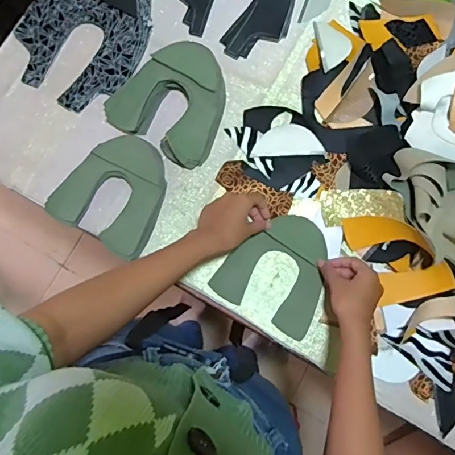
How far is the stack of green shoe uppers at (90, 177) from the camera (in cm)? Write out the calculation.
Edges: (153, 145), (99, 239)
Physical size ≈ 16.5 cm
Size in the image = √((153 - 99)² + (239 - 145)²) = 108 px
Focal length ≈ 440 px
Depth = focal length × physical size / size in the image = 440 × 16.5 / 108 = 67.2 cm
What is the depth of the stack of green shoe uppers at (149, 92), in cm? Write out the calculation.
Edges: (195, 41), (139, 134)
Physical size ≈ 17.1 cm
Size in the image = √((195 - 139)² + (134 - 41)²) = 109 px
Depth = focal length × physical size / size in the image = 440 × 17.1 / 109 = 69.0 cm
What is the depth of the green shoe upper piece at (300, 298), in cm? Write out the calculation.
Edges: (291, 215), (239, 305)
Physical size ≈ 15.5 cm
Size in the image = √((291 - 239)² + (305 - 215)²) = 104 px
Depth = focal length × physical size / size in the image = 440 × 15.5 / 104 = 65.6 cm
